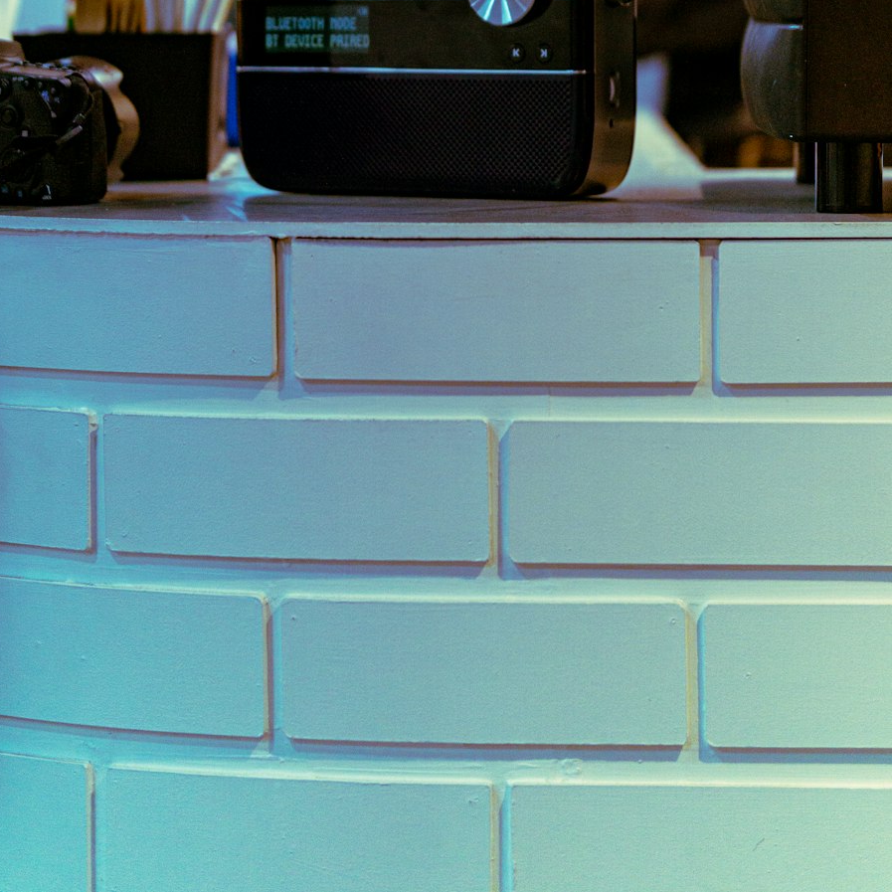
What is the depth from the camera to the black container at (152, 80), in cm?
248.8
